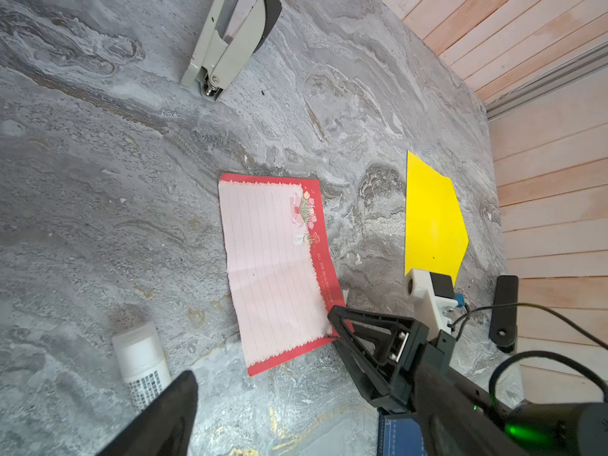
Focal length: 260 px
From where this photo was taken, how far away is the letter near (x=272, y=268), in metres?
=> about 0.26 m
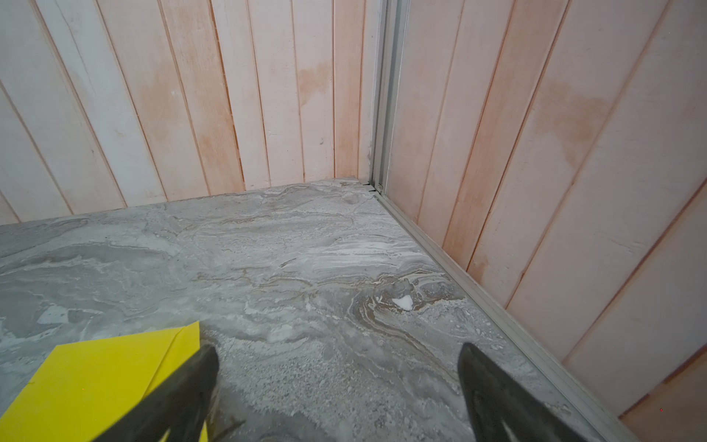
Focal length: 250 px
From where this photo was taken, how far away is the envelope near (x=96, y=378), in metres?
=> about 0.20 m
